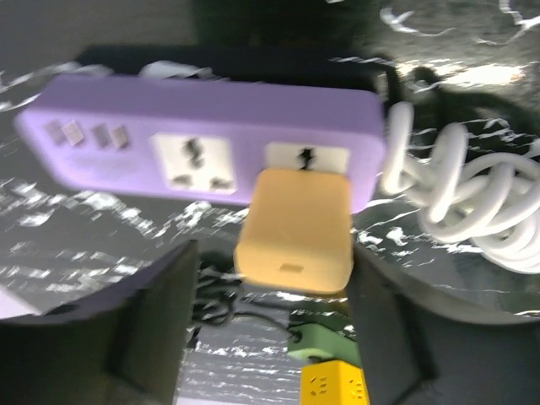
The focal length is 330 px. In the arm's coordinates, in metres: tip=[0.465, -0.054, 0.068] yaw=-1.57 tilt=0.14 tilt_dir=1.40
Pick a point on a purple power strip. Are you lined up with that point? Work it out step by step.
Purple power strip: pixel (171, 138)
Where the gripper would land: (269, 249)
Offset right in the image: about -0.045 m
Offset up in the image: about 0.037 m
Image right, in the arm's axes = (cos(yaw), sin(yaw)) = (cos(-1.57), sin(-1.57)) = (0.001, -1.000)
Image up, in the arm's axes = (-sin(yaw), cos(yaw)) = (1.000, 0.001)
Move = offset right * image right + offset up * image up = -0.045 * (0.001, -1.000) + 0.037 * (1.000, 0.001) = (0.037, 0.045) m
Target = tip + move = (0.465, -0.054) + (0.037, 0.045) = (0.502, -0.009) m
Distance to move = sqrt(0.037^2 + 0.045^2) = 0.058 m
Lined up (within 0.02 m)? 0.058 >= 0.02, so no
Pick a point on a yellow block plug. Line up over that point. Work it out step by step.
Yellow block plug: pixel (295, 244)
Where the gripper would land: (269, 249)
Offset right in the image: about 0.012 m
Offset up in the image: about 0.024 m
Image right, in the arm's axes = (cos(yaw), sin(yaw)) = (cos(-1.57), sin(-1.57)) = (0.001, -1.000)
Image up, in the arm's axes = (-sin(yaw), cos(yaw)) = (1.000, 0.001)
Move = offset right * image right + offset up * image up = 0.012 * (0.001, -1.000) + 0.024 * (1.000, 0.001) = (0.024, -0.012) m
Target = tip + move = (0.465, -0.054) + (0.024, -0.012) = (0.489, -0.066) m
Distance to move = sqrt(0.024^2 + (-0.012)^2) = 0.027 m
Already lined up (within 0.02 m)? 0.027 >= 0.02, so no
